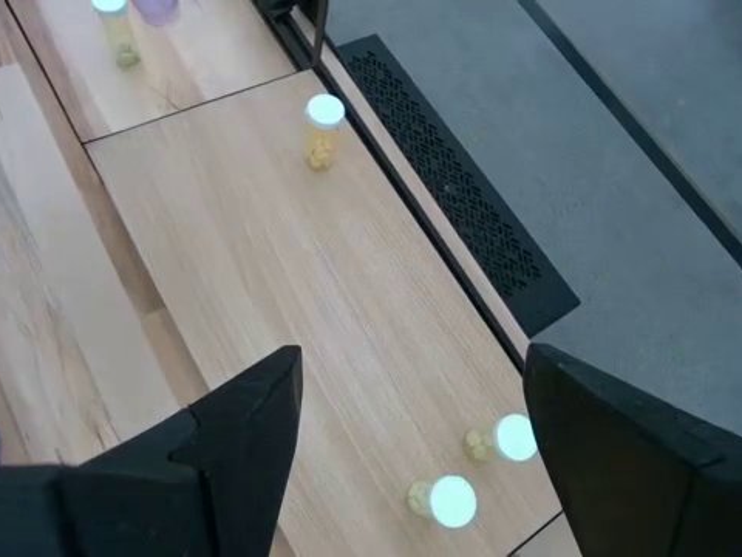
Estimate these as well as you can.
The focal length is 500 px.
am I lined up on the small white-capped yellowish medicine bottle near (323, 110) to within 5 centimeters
no

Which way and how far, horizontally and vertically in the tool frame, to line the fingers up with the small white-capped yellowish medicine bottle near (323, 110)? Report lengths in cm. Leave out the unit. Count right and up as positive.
[-4.4, 4.4]

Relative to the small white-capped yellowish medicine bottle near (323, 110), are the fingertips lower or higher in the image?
lower

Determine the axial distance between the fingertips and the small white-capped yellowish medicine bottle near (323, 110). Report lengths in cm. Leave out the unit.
27.9

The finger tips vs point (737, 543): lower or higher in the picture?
higher

